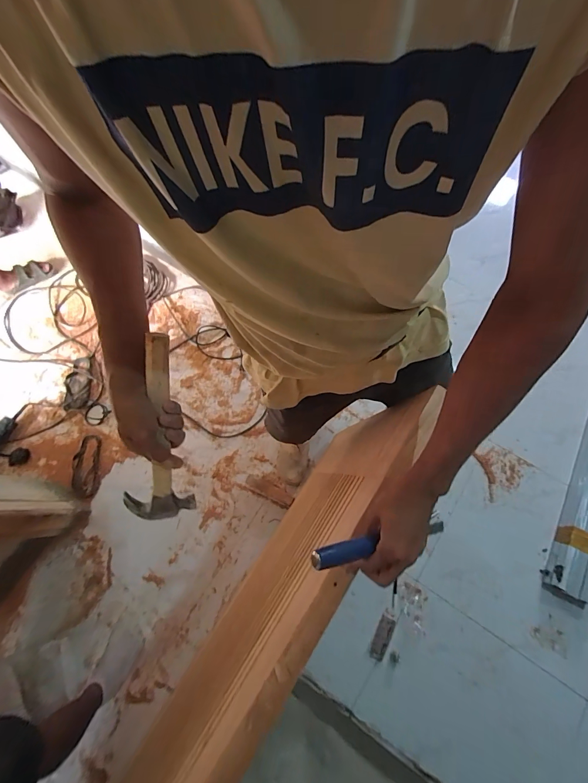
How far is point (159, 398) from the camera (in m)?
0.448
